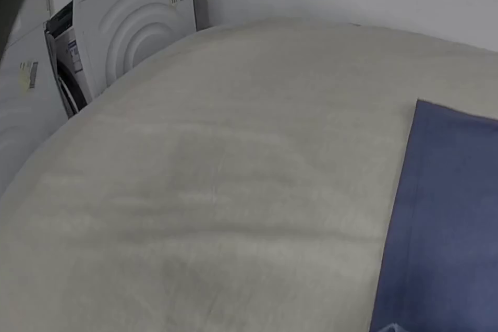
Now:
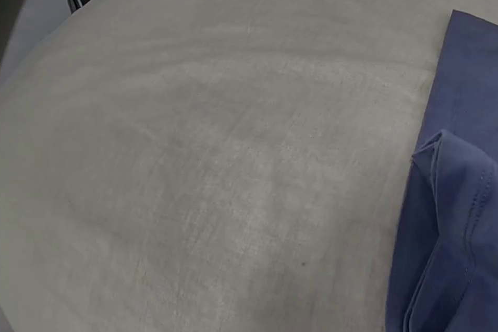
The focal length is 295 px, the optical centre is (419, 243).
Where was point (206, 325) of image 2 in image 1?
out of view
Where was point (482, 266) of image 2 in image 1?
out of view
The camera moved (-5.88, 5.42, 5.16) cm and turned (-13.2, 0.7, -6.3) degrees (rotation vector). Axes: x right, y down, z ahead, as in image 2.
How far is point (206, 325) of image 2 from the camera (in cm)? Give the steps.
Match in image 1: out of view, so can't triangulate
Depth by eye ~ 9.6 cm
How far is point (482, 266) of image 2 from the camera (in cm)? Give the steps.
Match in image 1: out of view, so can't triangulate
Depth by eye ~ 13.1 cm
